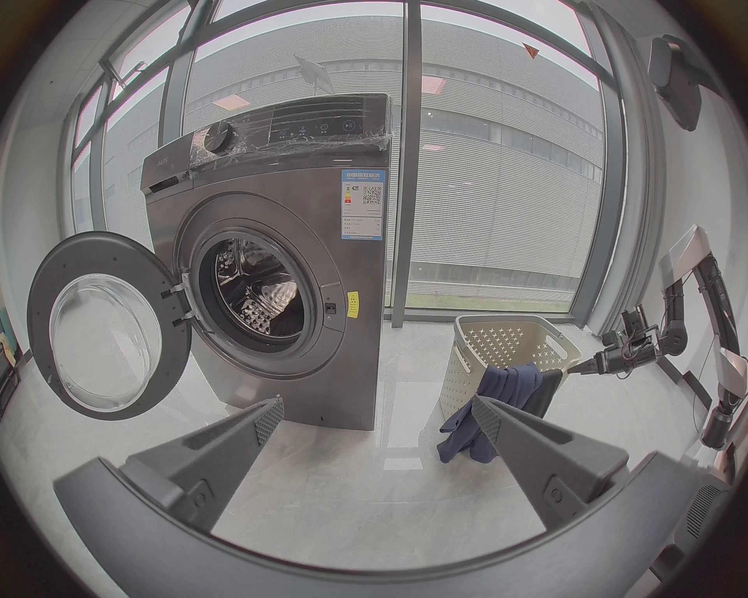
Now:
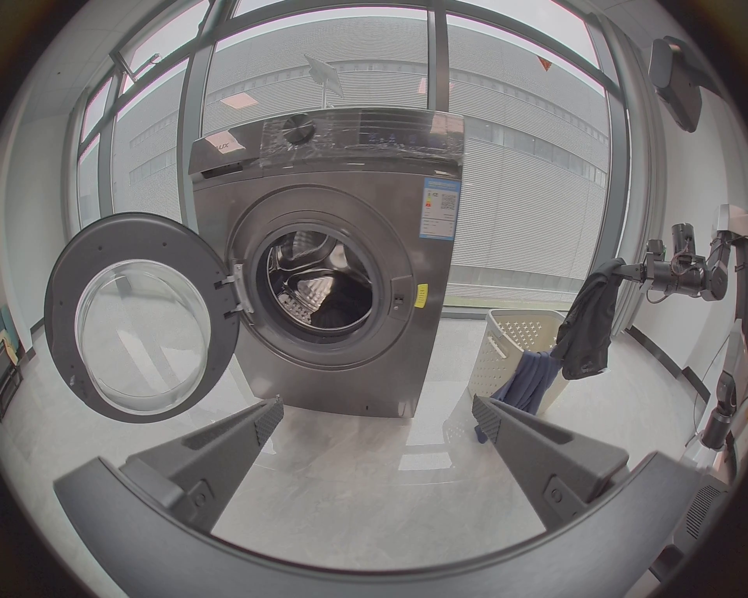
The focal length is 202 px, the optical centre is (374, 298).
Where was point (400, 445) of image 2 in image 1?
[355, 459]
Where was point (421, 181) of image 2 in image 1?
[338, 174]
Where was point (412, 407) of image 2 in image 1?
[370, 420]
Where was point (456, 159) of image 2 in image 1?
[376, 143]
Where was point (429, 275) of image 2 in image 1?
[359, 281]
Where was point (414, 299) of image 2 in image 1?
[346, 308]
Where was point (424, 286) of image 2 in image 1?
[355, 294]
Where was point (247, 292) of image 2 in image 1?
[195, 300]
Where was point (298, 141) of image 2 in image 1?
[216, 148]
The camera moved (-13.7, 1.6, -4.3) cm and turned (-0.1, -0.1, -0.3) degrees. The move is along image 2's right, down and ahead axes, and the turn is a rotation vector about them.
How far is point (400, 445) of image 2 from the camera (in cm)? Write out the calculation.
In image 1: (355, 459)
Lens distortion: too large to triangulate
Estimated depth ≈ 55.3 cm
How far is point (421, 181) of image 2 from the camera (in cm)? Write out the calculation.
In image 1: (338, 174)
Lens distortion: too large to triangulate
Estimated depth ≈ 32.2 cm
